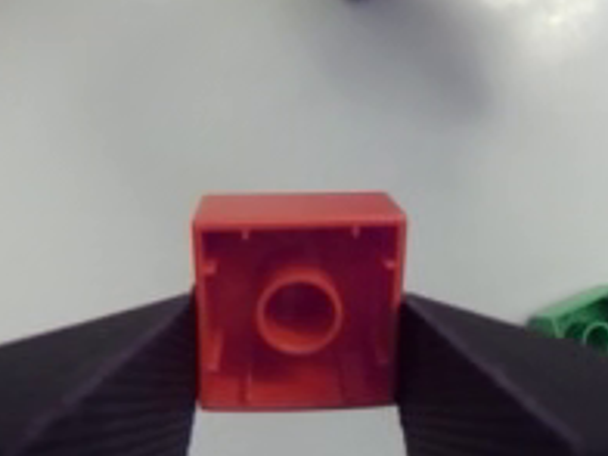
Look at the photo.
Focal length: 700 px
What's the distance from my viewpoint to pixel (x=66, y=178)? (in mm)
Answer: It's about 243 millimetres away.
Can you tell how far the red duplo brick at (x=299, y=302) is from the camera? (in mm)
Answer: Looks like 106 millimetres.
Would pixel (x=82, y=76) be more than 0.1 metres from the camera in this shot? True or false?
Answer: True
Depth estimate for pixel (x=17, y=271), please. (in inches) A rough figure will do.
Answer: Its depth is about 9 inches.
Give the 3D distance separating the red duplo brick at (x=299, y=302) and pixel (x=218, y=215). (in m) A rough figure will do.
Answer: About 0.02 metres, straight-line.
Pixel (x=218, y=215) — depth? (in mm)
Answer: The depth is 102 millimetres.
